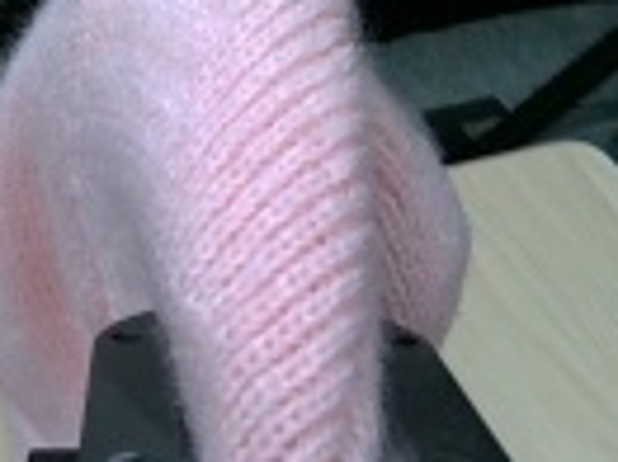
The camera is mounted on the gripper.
**Question:** Which of the spot at (469, 341) and the spot at (247, 148) is at the front, depth-wise?
(1) the spot at (247, 148)
(2) the spot at (469, 341)
**Answer:** 1

**Question:** Can you tell how far the pink knit near (261, 223) is from the camera?
(1) 138 millimeters
(2) 78 millimeters
**Answer:** 2

**Question:** The spot at (219, 129) is how far from the camera?
(1) 129 millimeters
(2) 80 millimeters
**Answer:** 2

**Question:** I'm checking: the spot at (356, 454) further than 180 millimeters from the camera?
(1) No
(2) Yes
**Answer:** 1

